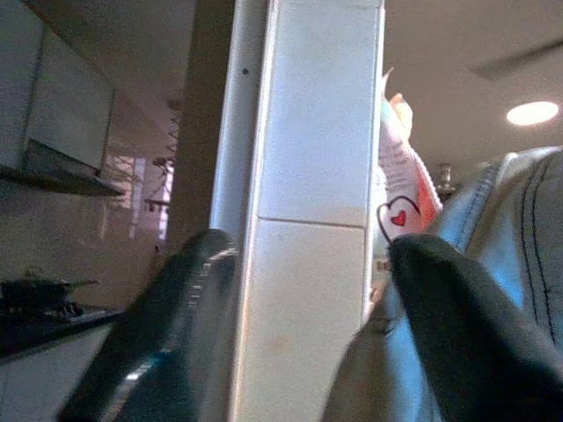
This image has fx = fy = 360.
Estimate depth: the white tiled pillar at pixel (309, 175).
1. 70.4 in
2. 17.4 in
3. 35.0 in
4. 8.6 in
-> 2
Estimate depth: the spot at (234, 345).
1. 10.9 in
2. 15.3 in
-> 2
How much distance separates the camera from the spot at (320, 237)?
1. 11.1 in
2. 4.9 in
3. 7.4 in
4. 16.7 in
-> 4
